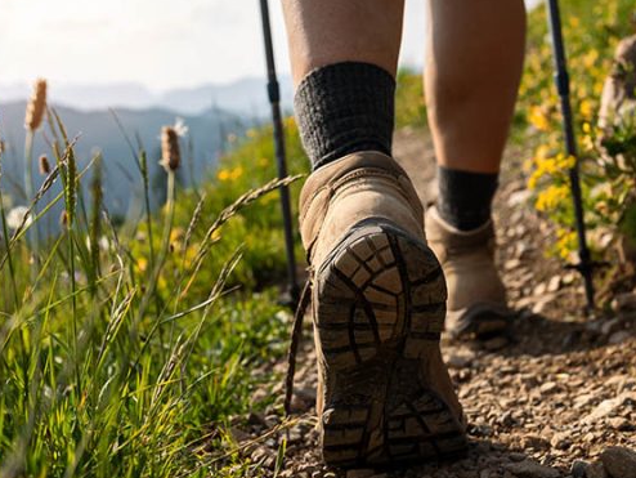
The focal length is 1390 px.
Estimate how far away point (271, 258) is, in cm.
208.9
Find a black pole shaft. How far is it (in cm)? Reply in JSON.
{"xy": [563, 86], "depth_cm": 175.3}
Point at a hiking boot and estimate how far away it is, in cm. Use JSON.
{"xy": [376, 320], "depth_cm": 106.9}
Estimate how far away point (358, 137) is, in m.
1.146
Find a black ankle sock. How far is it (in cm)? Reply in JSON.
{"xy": [345, 111], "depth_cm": 114.5}
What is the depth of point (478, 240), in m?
1.598
